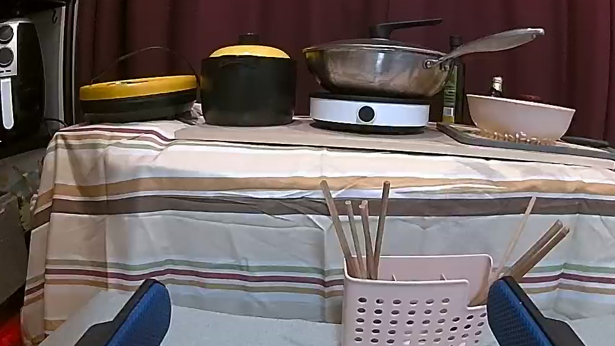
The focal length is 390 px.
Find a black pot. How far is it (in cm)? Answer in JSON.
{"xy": [247, 82], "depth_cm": 74.8}
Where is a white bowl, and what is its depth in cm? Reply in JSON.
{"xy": [504, 116], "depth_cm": 65.4}
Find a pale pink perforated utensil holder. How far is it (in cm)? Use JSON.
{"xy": [414, 325], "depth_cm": 40.7}
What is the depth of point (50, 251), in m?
0.636
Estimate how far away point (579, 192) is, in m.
0.567
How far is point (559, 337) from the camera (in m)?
0.078
